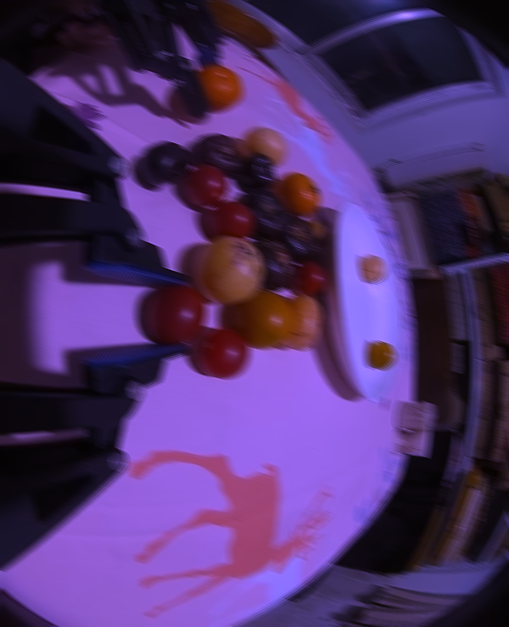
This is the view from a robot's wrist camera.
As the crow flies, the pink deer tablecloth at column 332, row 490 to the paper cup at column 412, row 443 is thirty-three centimetres.
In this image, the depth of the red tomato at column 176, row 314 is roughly eleven centimetres.
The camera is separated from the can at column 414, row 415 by forty centimetres.
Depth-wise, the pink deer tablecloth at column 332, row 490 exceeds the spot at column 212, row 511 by ten centimetres.
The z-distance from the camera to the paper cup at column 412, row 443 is thirty-eight centimetres.
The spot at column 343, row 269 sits twenty-seven centimetres from the camera.
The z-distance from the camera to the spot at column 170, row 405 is twelve centimetres.
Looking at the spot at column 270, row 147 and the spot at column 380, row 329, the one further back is the spot at column 380, row 329.
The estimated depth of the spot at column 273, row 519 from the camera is sixteen centimetres.
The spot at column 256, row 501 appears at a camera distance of fifteen centimetres.
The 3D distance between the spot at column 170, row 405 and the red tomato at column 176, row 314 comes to five centimetres.
